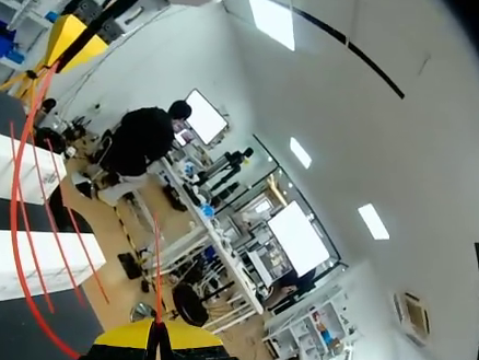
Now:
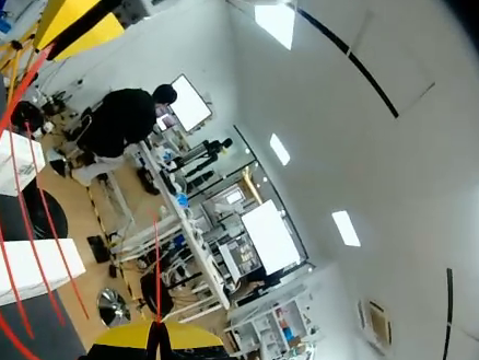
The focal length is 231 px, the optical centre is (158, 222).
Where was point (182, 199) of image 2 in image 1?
[207, 210]
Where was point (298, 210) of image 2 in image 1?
[325, 211]
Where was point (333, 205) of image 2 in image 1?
[356, 200]
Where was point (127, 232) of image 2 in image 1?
[156, 247]
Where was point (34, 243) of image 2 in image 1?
[58, 236]
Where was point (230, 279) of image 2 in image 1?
[263, 286]
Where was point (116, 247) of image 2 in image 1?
[147, 263]
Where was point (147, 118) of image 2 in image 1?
[164, 134]
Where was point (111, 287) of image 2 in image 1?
[144, 302]
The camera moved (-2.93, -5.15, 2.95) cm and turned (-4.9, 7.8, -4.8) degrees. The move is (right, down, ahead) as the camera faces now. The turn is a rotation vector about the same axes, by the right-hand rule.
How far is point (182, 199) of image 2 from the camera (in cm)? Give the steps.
Same point in image 1: (207, 210)
Lens distortion: small
Without the rotation = (207, 210) rotated by (4.9, -7.8, 4.8) degrees = (177, 193)
Disparity in y = 193 − 199 = -6 px, too small to triangulate
Estimated depth ≈ 190.8 cm
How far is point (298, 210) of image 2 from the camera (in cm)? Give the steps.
Same point in image 1: (325, 211)
Lens distortion: too large to triangulate
Estimated depth ≈ 479.4 cm
